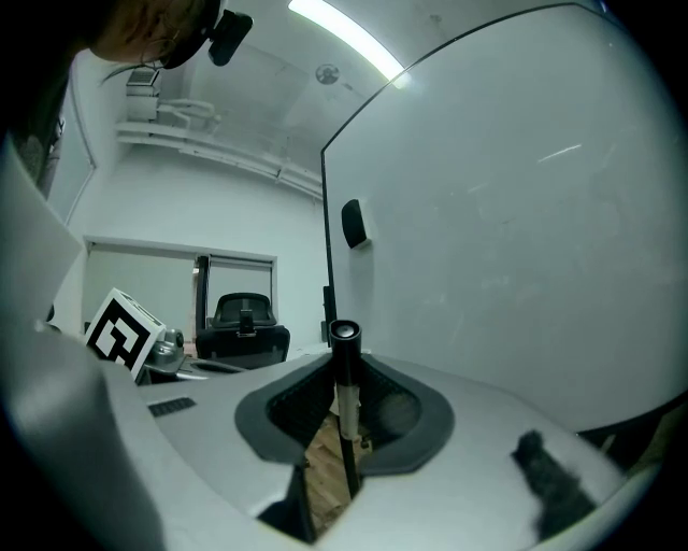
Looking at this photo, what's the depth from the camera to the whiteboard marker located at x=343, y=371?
93 mm
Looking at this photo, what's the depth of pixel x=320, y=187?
2213 mm
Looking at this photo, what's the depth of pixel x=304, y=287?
2029 mm
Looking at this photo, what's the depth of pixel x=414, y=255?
267 mm
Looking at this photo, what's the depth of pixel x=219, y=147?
1232 mm
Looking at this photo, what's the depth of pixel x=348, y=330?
93 mm
